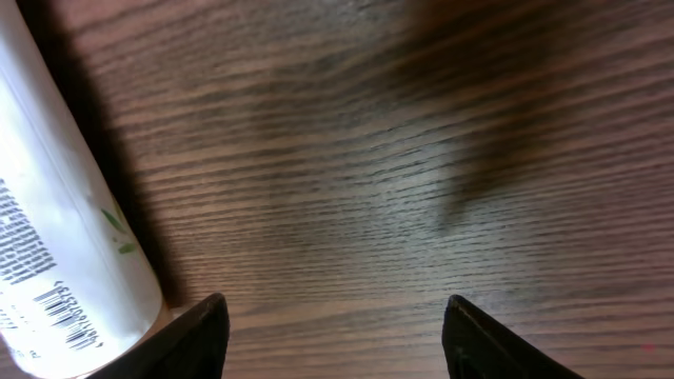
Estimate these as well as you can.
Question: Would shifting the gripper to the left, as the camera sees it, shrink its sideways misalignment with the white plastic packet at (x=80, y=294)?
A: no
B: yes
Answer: B: yes

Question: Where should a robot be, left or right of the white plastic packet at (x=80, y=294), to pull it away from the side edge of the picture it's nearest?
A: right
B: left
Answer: A: right

